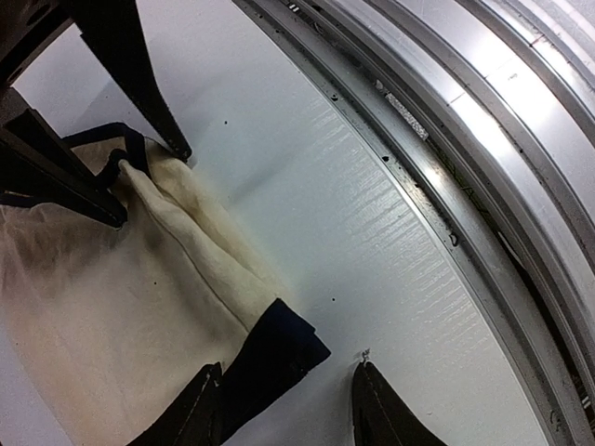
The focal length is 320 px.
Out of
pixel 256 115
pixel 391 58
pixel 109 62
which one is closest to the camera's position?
pixel 109 62

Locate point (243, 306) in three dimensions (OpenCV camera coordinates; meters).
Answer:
(-0.014, 0.027, 0.094)

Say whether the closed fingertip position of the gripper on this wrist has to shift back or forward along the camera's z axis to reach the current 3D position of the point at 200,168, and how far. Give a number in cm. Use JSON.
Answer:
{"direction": "forward", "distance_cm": 3.0}

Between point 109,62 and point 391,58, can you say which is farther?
point 391,58

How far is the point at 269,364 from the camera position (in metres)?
0.093

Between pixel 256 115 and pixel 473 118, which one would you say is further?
pixel 256 115

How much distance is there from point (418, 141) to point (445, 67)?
2.9cm

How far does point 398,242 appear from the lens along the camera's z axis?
0.100 meters

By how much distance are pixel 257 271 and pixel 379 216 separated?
0.045 metres

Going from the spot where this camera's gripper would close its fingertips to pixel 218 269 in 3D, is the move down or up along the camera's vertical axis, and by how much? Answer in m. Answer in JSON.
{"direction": "up", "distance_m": 0.036}

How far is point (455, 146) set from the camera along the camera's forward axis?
94 mm

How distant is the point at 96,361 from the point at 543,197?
0.619ft

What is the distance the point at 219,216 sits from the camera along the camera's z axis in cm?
11.2

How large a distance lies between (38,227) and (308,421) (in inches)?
6.43

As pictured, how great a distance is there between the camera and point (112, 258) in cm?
12.1

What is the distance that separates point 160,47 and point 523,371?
217 mm

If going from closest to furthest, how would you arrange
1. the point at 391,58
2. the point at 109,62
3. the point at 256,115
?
the point at 109,62 → the point at 391,58 → the point at 256,115

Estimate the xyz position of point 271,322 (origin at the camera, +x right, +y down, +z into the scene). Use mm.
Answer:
(-5, 31, 90)

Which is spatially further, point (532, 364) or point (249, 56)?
point (249, 56)

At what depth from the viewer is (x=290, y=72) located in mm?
119

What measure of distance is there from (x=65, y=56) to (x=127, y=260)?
17.9 centimetres

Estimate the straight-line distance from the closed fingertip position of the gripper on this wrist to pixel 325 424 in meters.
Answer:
0.025

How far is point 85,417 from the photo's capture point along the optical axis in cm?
11.6

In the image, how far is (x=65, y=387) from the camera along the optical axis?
0.122 m

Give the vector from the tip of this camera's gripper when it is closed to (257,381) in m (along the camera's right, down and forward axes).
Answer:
(-0.010, 0.001, 0.001)

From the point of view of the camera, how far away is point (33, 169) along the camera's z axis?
0.240 feet

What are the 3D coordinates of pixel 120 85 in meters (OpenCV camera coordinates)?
(-0.051, -0.040, 0.082)
